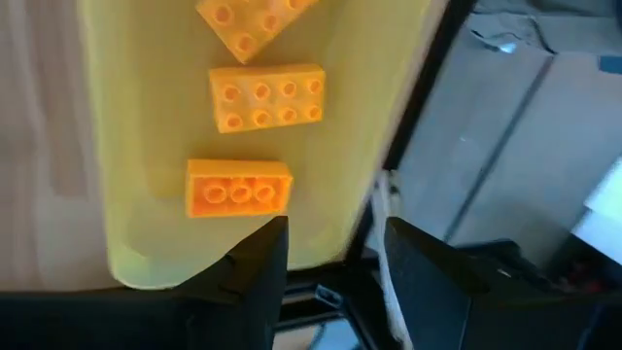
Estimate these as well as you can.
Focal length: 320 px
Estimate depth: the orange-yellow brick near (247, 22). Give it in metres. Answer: About 0.159 metres from the camera.
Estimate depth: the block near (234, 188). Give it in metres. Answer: About 0.201 metres from the camera.
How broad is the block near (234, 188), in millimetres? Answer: I'd put it at 37 millimetres.
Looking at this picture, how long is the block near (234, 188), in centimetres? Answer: Looks like 6.7 centimetres.
